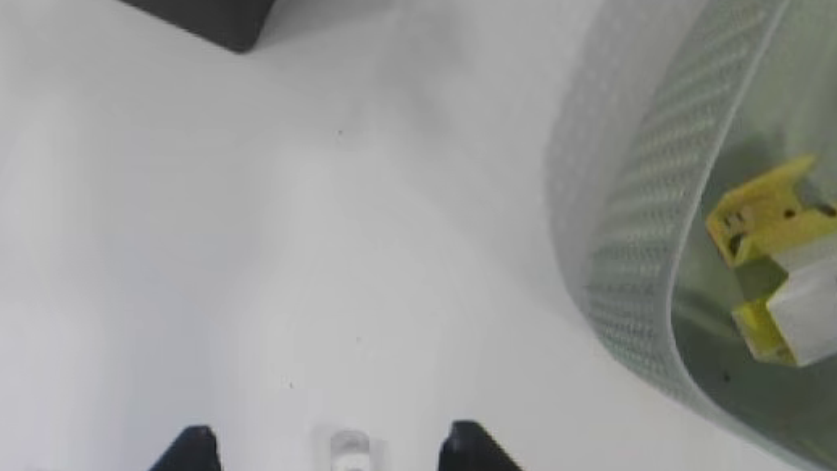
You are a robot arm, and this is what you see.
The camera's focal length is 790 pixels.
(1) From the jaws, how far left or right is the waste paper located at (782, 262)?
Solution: 17.1 cm right
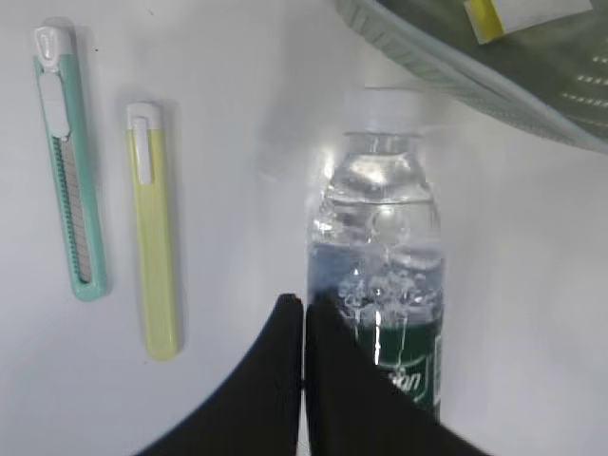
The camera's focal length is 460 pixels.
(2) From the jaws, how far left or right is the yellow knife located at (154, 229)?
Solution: 6.8 cm left
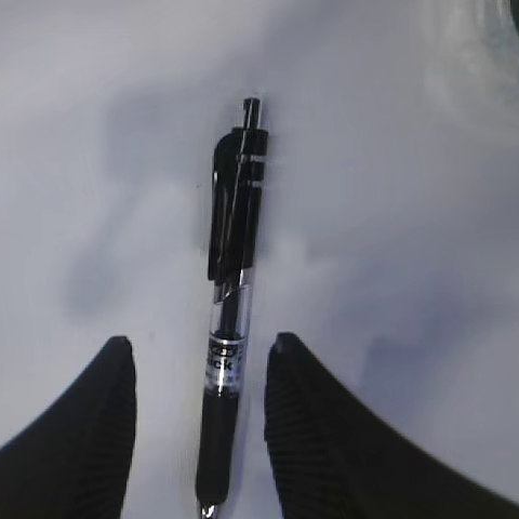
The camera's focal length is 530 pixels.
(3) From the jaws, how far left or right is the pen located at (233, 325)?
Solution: 1.2 cm right
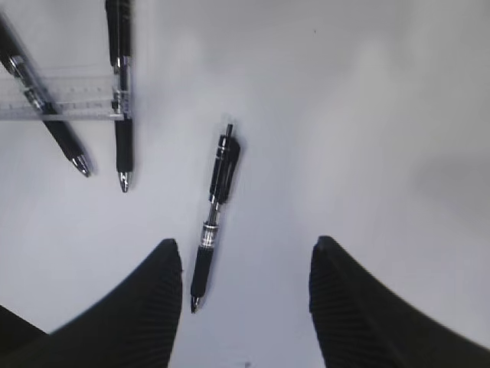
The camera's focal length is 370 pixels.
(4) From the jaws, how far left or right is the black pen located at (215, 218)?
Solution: 1.8 cm left
